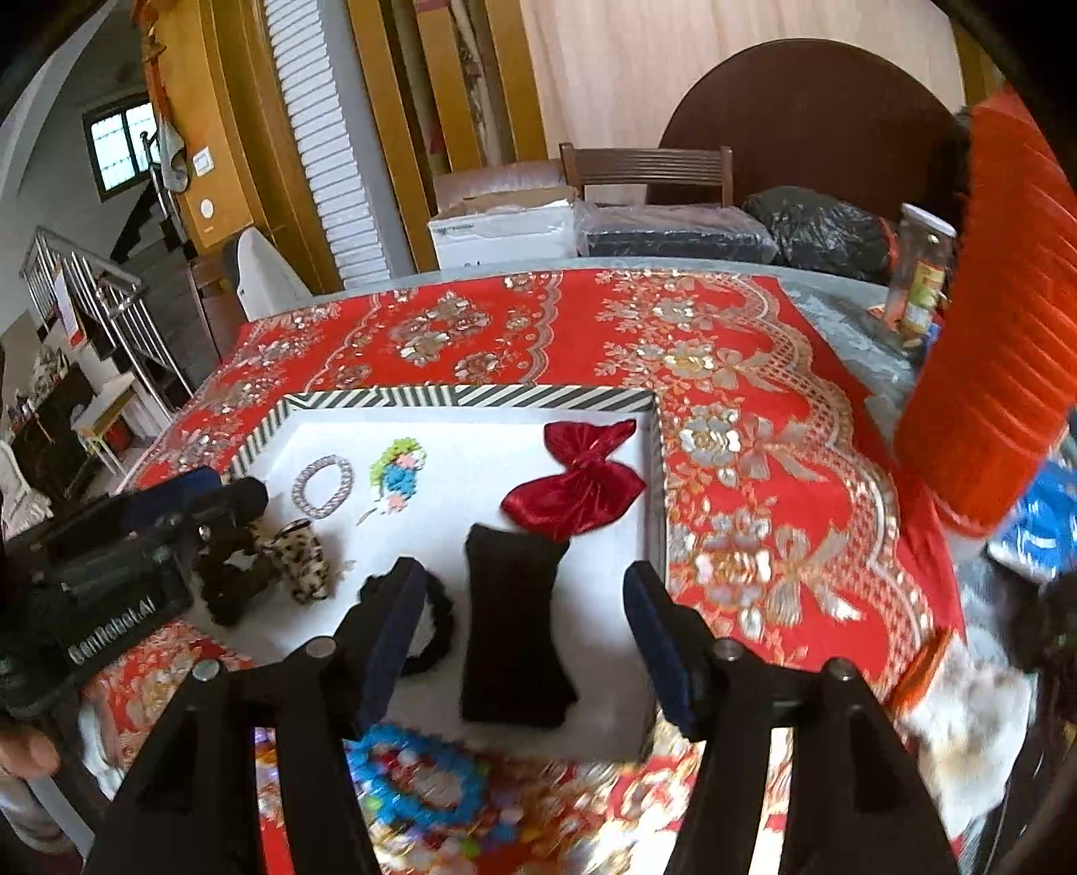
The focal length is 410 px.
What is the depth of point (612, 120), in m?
0.785
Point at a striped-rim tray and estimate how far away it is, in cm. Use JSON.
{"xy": [472, 396], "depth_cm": 30.4}
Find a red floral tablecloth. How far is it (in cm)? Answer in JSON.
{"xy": [741, 431], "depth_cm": 27.8}
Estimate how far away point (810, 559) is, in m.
0.197
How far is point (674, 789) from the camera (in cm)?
13.3
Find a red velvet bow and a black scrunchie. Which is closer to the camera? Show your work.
Red velvet bow: pixel (573, 485), depth ~ 23.9 cm
Black scrunchie: pixel (431, 623), depth ~ 20.9 cm
Depths: 20.9 < 23.9
Answer: black scrunchie
